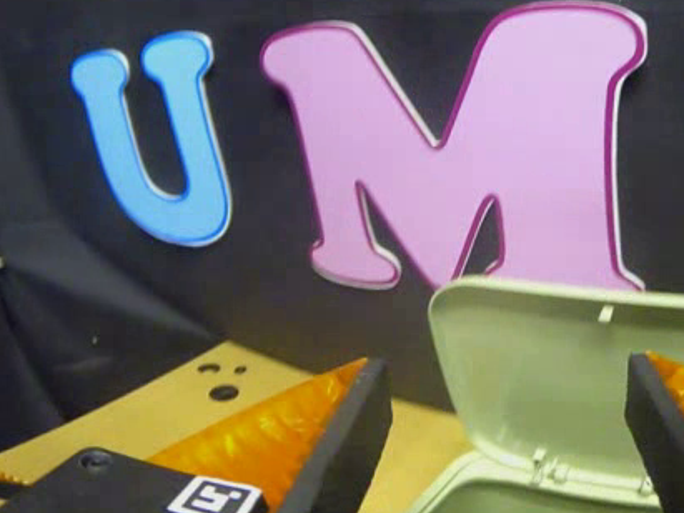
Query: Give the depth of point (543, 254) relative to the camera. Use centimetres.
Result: 42.5
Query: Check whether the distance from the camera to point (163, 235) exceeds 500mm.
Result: yes
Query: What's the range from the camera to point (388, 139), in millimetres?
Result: 449
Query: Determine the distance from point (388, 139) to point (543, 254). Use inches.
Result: 6.7
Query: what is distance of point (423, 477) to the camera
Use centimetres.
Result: 63.8
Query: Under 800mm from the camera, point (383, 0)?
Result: yes
